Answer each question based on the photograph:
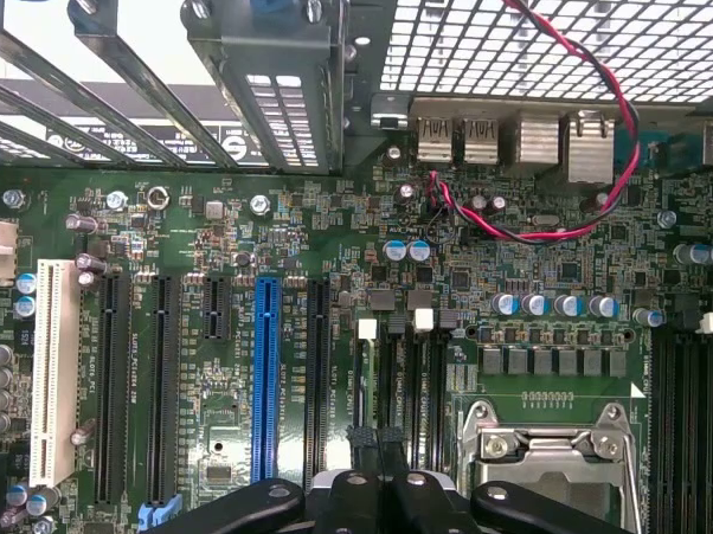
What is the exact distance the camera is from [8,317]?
0.613 ft

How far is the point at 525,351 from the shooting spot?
18.8 centimetres

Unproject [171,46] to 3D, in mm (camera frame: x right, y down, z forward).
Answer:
(-37, -43, 91)

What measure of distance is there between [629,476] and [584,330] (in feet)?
0.204

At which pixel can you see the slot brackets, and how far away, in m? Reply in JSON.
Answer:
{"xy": [259, 85], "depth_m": 0.103}

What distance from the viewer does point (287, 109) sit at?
118 mm

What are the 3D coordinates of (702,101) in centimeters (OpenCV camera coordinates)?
(11.9, -5.7, 16.0)

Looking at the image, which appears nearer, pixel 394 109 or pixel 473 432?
pixel 394 109

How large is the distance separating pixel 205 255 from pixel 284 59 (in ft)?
0.384

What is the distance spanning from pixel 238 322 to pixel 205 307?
0.015 m

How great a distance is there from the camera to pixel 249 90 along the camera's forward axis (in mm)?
106

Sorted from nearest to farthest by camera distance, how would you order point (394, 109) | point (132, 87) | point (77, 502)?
1. point (132, 87)
2. point (394, 109)
3. point (77, 502)

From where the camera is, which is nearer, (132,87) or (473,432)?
(132,87)

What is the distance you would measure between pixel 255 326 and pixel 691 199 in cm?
19.2

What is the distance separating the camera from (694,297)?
0.639ft

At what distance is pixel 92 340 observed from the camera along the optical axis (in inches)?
7.42

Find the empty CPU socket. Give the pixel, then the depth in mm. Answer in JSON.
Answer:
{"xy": [556, 452], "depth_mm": 187}

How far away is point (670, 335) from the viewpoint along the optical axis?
0.192 meters

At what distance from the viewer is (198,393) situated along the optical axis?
7.47 inches
